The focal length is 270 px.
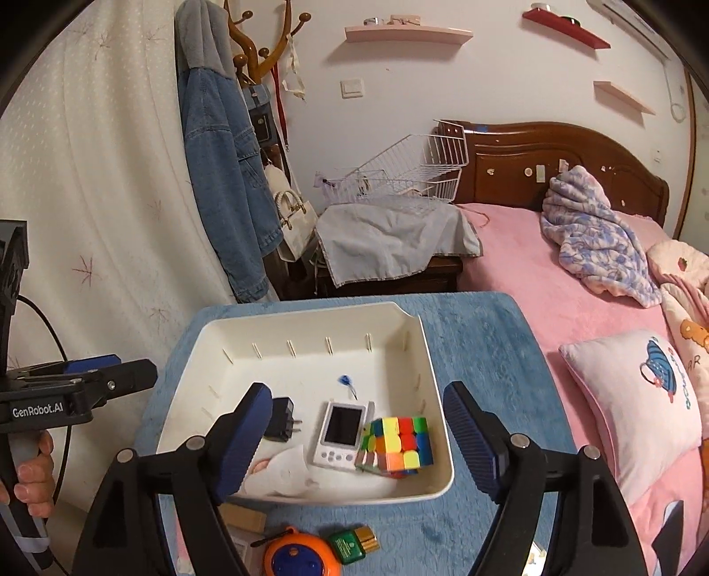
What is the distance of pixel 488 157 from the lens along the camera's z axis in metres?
0.91

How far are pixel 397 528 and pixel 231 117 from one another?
0.87 metres

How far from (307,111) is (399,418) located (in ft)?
3.80

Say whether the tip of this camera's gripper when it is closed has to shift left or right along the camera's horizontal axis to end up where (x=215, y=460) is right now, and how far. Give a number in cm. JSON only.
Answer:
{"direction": "left", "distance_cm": 4.4}

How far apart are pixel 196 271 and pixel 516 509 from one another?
24.44 inches

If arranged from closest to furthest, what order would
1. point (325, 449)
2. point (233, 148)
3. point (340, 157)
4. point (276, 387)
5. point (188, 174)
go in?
1. point (325, 449)
2. point (276, 387)
3. point (188, 174)
4. point (233, 148)
5. point (340, 157)

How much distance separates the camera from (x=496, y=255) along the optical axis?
2.508ft

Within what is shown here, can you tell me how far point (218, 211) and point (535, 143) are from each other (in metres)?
1.25

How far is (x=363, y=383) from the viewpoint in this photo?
0.37 m

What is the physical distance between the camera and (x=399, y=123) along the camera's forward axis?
36.76 inches

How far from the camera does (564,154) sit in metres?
0.82

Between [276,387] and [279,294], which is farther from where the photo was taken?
[279,294]

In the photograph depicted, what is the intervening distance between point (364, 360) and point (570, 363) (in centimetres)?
41.0

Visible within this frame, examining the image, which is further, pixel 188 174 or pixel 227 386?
pixel 188 174

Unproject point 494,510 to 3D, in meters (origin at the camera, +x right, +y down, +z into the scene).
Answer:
(0.147, 0.216, 0.210)

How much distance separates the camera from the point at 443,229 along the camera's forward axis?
2.701 ft

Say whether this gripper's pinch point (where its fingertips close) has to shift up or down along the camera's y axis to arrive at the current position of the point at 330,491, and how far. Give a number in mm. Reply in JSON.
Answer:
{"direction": "down", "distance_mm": 164}

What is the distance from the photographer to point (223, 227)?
0.60m

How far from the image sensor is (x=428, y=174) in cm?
94.0

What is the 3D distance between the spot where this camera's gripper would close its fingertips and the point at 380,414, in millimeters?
220

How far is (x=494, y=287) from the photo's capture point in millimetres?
671

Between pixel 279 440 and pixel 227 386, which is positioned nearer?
pixel 279 440

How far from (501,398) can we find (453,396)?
0.27 meters

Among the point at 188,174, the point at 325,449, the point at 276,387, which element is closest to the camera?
the point at 325,449

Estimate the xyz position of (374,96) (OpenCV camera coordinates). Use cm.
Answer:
(6.3, -87.7, 85.9)

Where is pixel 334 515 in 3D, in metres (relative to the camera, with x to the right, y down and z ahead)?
(-0.026, 0.221, 0.235)

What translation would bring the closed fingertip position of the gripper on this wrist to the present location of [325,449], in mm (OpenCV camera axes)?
(-39, 117, 146)
